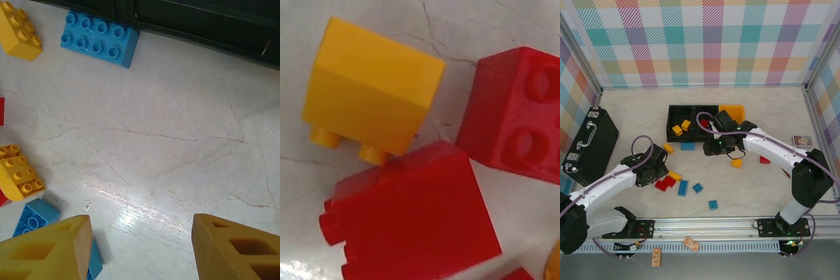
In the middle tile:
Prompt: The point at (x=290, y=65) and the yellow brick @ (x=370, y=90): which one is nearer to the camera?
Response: The yellow brick @ (x=370, y=90)

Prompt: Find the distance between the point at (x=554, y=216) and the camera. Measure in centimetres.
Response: 14.9 cm

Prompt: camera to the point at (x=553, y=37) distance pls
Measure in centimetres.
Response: 14.2 cm

